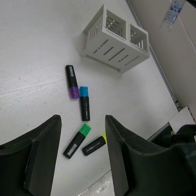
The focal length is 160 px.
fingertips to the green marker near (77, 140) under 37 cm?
Yep
